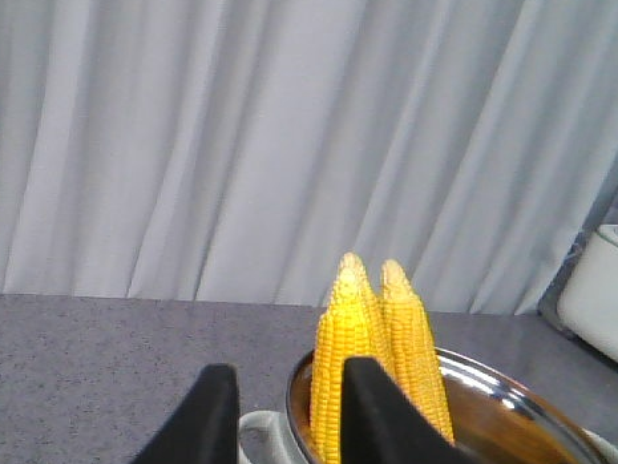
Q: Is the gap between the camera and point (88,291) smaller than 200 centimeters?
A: yes
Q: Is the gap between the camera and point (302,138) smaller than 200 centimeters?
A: yes
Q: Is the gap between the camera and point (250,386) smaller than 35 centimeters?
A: no
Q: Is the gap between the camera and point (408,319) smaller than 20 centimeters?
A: no
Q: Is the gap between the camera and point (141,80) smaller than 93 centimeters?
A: yes
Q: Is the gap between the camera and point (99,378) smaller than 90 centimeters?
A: yes
